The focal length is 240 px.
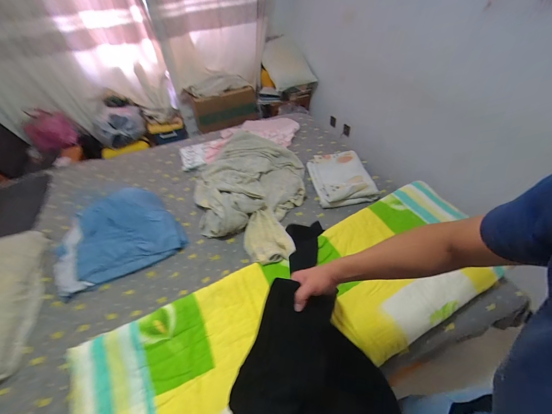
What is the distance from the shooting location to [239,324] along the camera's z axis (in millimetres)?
798

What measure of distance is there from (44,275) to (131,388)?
2.768ft

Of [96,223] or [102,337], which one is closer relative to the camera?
[102,337]

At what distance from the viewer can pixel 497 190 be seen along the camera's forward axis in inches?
65.51

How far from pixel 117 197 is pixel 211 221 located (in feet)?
1.872

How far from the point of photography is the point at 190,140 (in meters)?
2.079

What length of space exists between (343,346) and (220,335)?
1.265 feet

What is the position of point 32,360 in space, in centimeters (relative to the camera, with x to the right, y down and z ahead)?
(-89.3, 56.3, 89.0)

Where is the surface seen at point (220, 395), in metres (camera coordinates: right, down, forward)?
(-0.149, 0.509, 0.654)

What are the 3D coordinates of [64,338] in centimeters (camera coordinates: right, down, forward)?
(-82.0, 51.0, 94.1)

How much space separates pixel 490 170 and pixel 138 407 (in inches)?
86.27

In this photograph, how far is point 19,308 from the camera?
988 mm

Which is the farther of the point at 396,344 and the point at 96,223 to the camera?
the point at 96,223

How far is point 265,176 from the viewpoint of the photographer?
1.506 metres

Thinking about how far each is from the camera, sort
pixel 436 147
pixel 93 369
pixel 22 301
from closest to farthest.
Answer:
pixel 93 369, pixel 22 301, pixel 436 147

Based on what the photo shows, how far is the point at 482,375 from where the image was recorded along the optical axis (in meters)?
1.059

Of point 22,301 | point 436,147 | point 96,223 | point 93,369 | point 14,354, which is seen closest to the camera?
point 93,369

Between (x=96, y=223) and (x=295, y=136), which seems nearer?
(x=96, y=223)

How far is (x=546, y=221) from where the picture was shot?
25.9 cm

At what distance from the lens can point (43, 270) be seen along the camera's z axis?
1178mm

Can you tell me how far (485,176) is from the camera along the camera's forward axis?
1642mm

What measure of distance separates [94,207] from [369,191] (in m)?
1.483

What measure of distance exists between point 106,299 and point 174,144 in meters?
1.390
